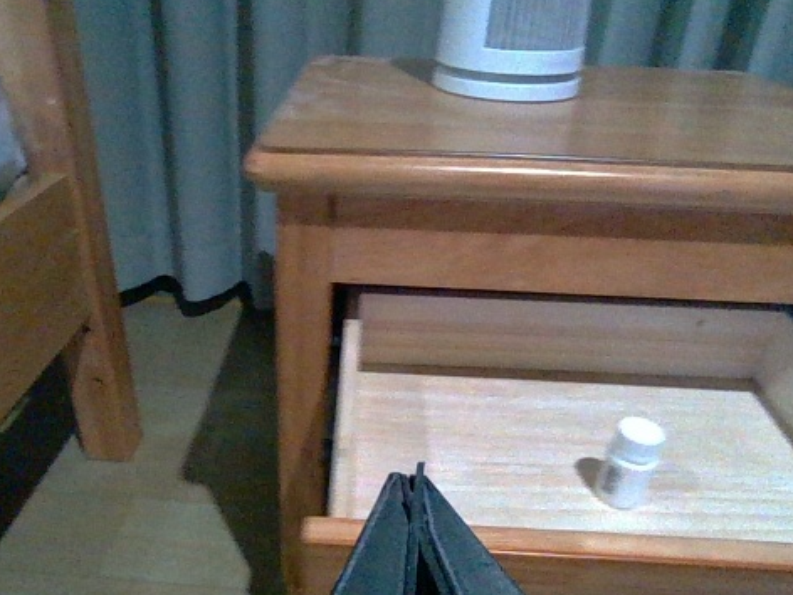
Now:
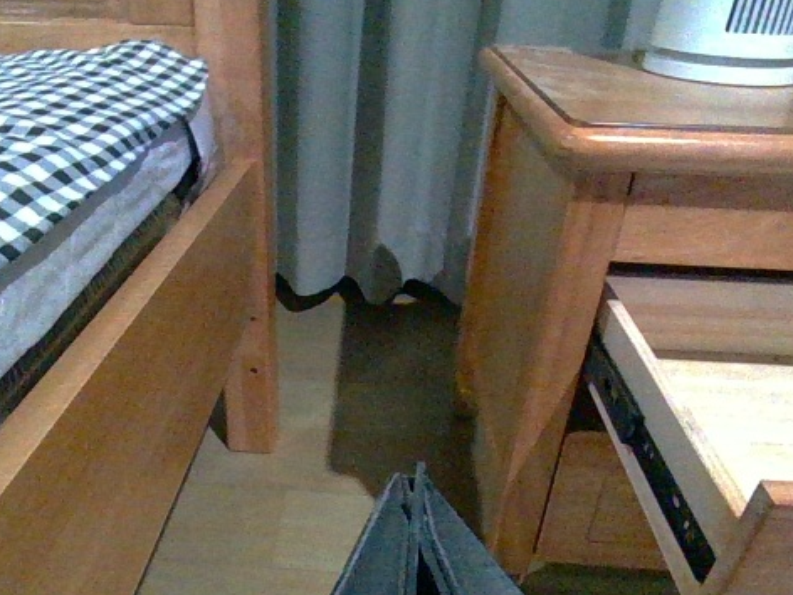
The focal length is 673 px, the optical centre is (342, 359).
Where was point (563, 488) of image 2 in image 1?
hidden
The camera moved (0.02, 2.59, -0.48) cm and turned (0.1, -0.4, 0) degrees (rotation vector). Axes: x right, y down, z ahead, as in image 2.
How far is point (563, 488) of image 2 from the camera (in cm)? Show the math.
In image 1: hidden, so can't triangulate
Depth by eye: about 56.7 cm
